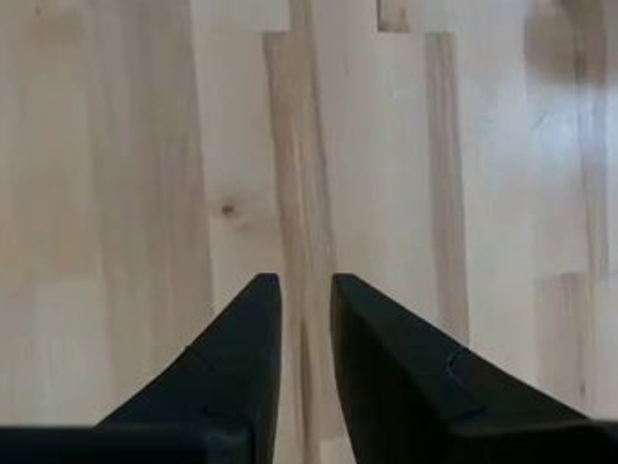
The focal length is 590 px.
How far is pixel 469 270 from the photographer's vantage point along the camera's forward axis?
30.6cm

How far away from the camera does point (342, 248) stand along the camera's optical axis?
0.273 metres

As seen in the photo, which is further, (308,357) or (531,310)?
(531,310)

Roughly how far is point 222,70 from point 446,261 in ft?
0.470

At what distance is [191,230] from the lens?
0.242m

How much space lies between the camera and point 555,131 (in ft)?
1.060

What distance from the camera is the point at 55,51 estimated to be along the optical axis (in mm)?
212

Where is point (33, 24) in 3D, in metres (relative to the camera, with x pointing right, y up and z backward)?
(-0.102, 0.077, -0.208)

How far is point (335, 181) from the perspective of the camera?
26.8 centimetres

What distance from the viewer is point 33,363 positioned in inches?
8.61

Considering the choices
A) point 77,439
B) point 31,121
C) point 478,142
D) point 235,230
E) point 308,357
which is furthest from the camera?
point 478,142

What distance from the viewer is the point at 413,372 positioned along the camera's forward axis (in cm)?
7.2

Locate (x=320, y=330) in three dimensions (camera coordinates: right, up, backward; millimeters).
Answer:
(5, -44, -272)

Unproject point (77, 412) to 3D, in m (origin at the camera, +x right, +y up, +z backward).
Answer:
(-0.091, -0.070, -0.228)

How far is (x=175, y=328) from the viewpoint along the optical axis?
24.2 cm

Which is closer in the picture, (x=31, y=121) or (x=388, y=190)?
(x=31, y=121)

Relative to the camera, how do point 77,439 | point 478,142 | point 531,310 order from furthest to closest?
point 531,310, point 478,142, point 77,439

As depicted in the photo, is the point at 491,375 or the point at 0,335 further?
the point at 0,335

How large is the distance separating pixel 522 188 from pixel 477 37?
8.1 cm

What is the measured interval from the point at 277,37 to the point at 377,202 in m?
0.088

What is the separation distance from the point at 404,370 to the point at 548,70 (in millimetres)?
288

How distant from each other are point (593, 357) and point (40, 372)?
0.957ft
